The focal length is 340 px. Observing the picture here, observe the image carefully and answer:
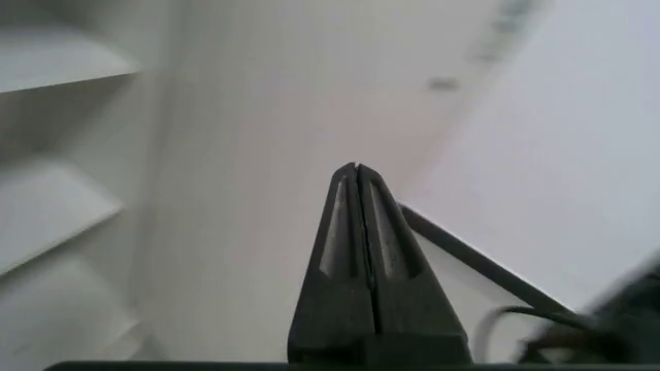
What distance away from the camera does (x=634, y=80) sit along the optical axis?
380mm

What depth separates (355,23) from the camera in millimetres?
315
